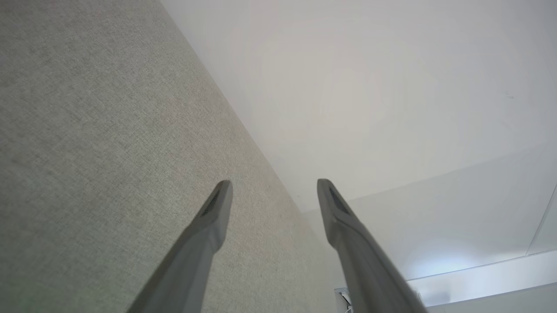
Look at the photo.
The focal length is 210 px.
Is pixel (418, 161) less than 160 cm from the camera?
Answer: yes
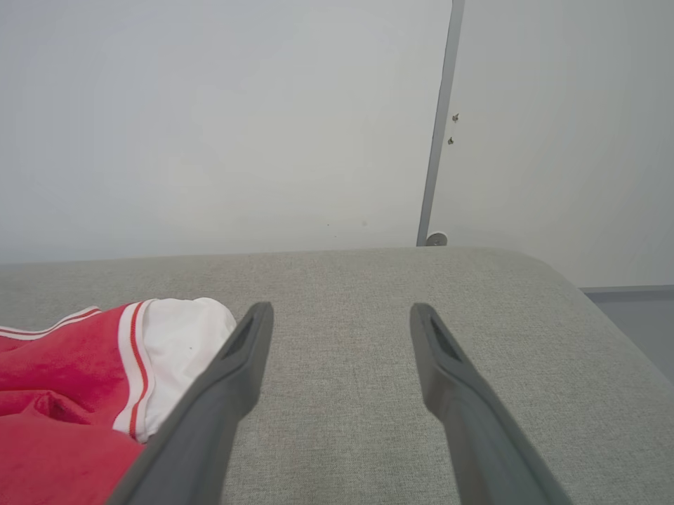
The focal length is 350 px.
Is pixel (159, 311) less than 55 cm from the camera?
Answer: yes
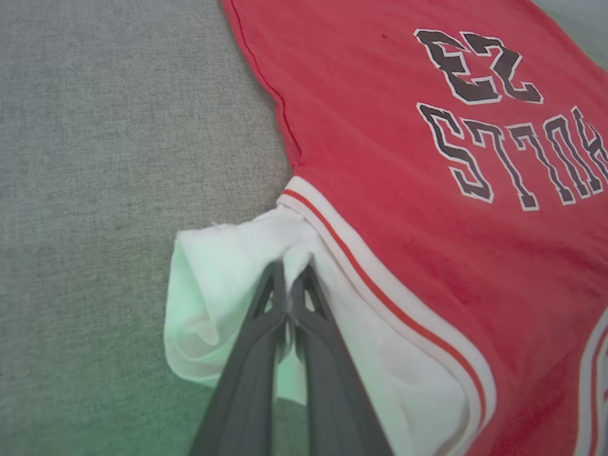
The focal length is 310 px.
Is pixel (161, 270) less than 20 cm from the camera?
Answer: yes
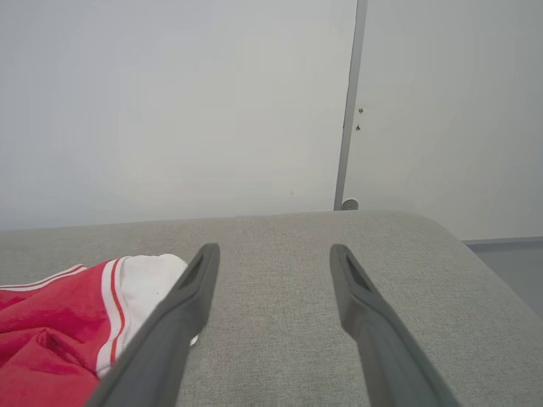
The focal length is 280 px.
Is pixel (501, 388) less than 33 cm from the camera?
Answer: yes
